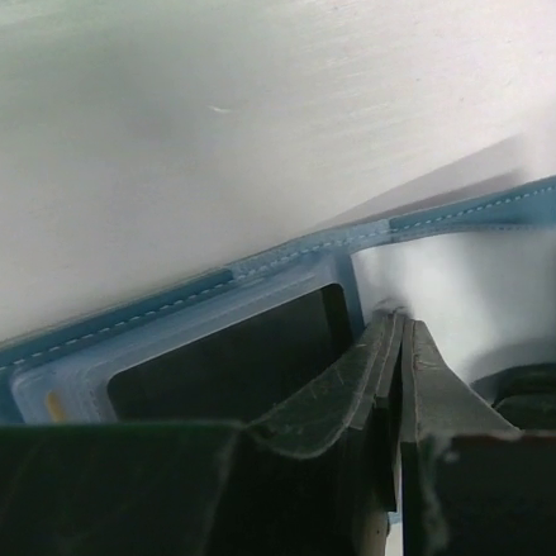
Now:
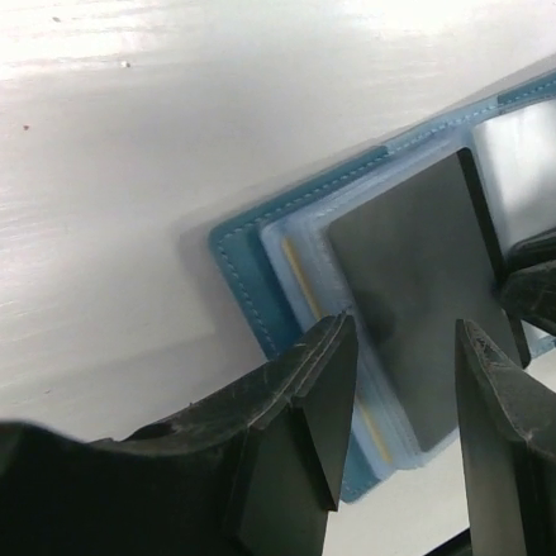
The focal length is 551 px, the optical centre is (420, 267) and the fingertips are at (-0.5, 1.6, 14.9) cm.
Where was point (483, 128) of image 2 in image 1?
[364, 258]
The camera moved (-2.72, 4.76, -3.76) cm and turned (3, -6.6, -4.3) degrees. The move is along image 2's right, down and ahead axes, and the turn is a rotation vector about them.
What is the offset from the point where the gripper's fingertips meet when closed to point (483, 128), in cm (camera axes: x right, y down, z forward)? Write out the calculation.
In image 1: (364, 258)
Lens distortion: small
With the camera's turn undone = (364, 258) rotated by (-3, 6.6, 4.3) degrees = (427, 285)
Disparity in y = 285 - 128 = 157 px
Pixels from centre = 285 - 267 = 18 px
Depth = (focal length * move down - pixels from centre * move ahead) / disparity = (551 * 4.76 - 18 * (-3.76)) / 157 = (2622.76 - (-67.68)) / 157 = 2690.44 / 157 = 17.1 cm
Right of the camera = (x - centre x) * depth / focal length = (483 - 420) * 17.1 / 551 = 2.0 cm
Down from the camera = (y - centre y) * depth / focal length = (128 - 267) * 17.1 / 551 = -4.3 cm
Offset = (right, down, depth) - fingertips = (2.0, -4.3, 17.1) - (-0.5, 1.6, 14.9) = (2.5, -5.9, 2.2) cm
Between the fingers? no
